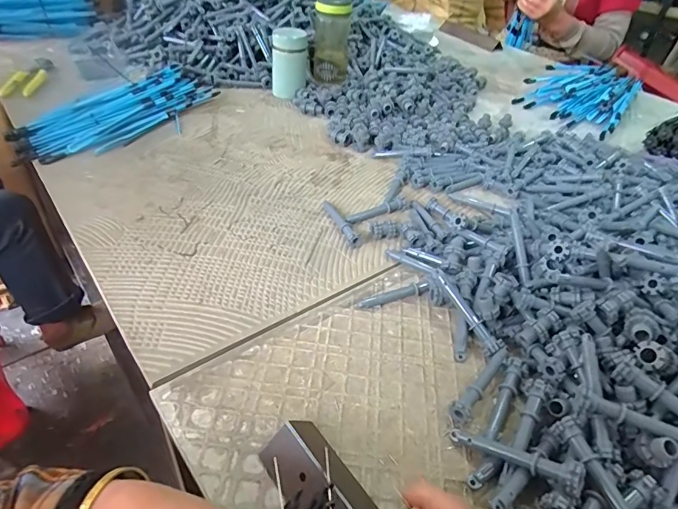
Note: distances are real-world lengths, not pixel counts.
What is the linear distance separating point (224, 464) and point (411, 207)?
403 mm

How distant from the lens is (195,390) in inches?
14.84

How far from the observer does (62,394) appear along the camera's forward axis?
1.183 m

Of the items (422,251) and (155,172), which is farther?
(155,172)

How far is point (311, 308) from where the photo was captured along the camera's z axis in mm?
461

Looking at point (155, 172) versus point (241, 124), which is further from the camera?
point (241, 124)

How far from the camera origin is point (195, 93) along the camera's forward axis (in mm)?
792

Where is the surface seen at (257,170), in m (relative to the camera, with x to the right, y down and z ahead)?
(-0.119, -0.124, 0.656)

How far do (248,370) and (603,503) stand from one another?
0.284 meters

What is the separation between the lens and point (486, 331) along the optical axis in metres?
0.434

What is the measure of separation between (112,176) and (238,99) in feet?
1.060

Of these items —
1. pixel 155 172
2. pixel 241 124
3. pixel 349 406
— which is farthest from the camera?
pixel 241 124

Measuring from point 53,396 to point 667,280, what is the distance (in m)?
1.337

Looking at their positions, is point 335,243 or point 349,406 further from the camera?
point 335,243

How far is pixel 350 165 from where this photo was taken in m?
0.699

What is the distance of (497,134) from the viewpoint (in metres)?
0.783

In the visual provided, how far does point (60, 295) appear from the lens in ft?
3.370

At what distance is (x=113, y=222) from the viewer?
53.4 centimetres

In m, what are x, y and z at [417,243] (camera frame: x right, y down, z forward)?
(0.095, -0.014, 0.542)

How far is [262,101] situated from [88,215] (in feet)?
1.386

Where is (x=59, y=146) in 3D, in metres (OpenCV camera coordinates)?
(-0.396, -0.154, 0.632)

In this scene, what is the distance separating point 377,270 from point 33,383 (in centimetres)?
111.9

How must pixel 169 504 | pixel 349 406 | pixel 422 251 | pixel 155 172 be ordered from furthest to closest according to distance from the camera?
pixel 155 172
pixel 422 251
pixel 349 406
pixel 169 504
